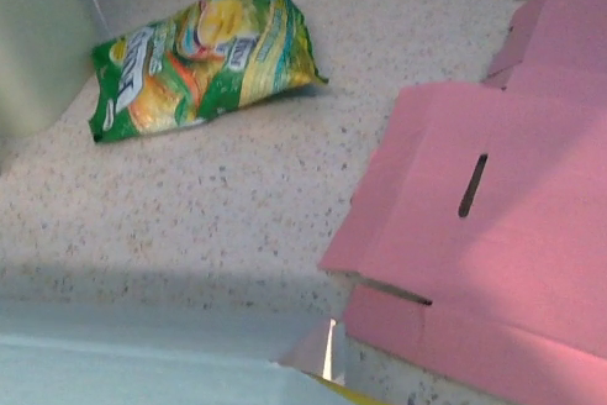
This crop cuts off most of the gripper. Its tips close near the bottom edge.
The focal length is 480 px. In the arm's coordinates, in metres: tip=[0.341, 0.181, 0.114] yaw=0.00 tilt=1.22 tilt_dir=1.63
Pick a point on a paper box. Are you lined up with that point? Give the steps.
Paper box: at (500, 206)
Where the gripper would land, going straight down: below the picture
Gap right in the picture ≈ 0.098 m
Gap up in the picture ≈ 0.114 m
Picture right, in the arm's axes = (cos(yaw), sin(yaw)) = (cos(0.00), sin(0.00)) = (1.000, 0.000)
Picture up, in the arm's axes = (-sin(yaw), cos(yaw)) = (0.000, 1.000)
Move = gap right × picture right + gap up × picture up = 0.098 × (1.000, 0.000) + 0.114 × (0.000, 1.000) = (0.098, 0.114) m
Target = tip + move = (0.341, 0.181) + (0.098, 0.114) = (0.439, 0.295) m
Distance to move = √(0.098² + 0.114²) = 0.150 m
Lined up (within 0.02 m)? 0.150 ≥ 0.02, so no
